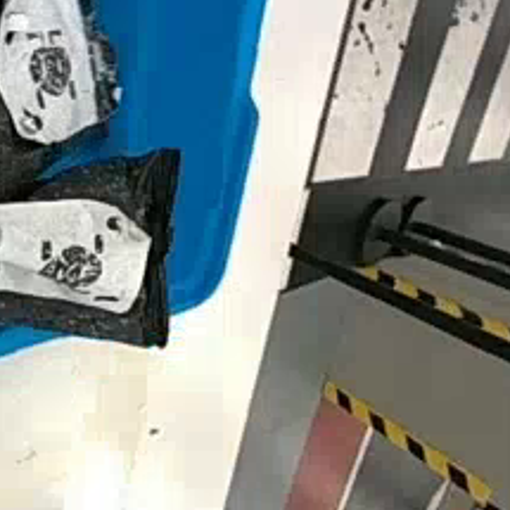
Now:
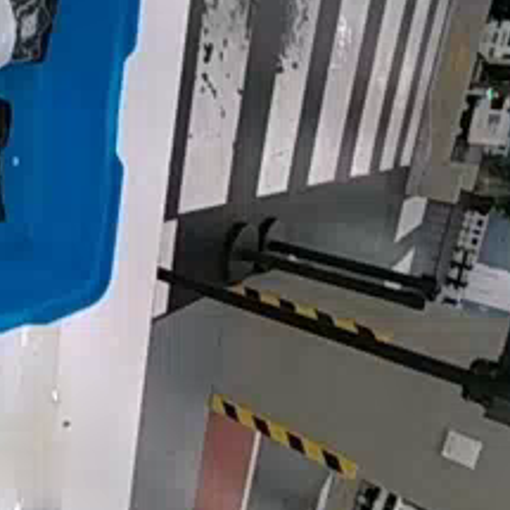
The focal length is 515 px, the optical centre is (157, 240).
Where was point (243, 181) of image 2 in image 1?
[391, 152]
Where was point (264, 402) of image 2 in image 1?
[388, 403]
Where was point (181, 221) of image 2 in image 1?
[314, 191]
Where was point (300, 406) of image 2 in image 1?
[426, 411]
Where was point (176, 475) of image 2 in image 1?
[277, 456]
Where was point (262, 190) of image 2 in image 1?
[412, 164]
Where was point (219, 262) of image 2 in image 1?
[352, 240]
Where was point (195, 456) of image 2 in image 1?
[299, 440]
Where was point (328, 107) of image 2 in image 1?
[509, 71]
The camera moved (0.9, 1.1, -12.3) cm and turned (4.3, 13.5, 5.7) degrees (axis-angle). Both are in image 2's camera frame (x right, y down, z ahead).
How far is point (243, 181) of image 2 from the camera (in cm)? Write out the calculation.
Match in image 1: (391, 152)
Lens distortion: small
Without the rotation = (391, 152) rotated by (-4.3, -13.5, -5.7) degrees = (248, 181)
Shift in x = 248 - 243 = 5 px, too small to triangulate
Depth ≈ 251.7 cm
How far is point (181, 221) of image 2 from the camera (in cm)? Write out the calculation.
Match in image 1: (314, 191)
Lens distortion: small
Without the rotation = (314, 191) rotated by (-4.3, -13.5, -5.7) degrees = (184, 222)
Shift in x = 184 - 181 = 3 px, too small to triangulate
Depth ≈ 214.2 cm
